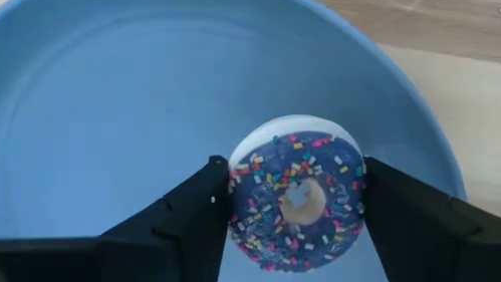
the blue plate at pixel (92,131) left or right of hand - Left.
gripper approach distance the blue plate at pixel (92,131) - 25 millimetres.
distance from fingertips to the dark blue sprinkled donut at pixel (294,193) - 19 millimetres.
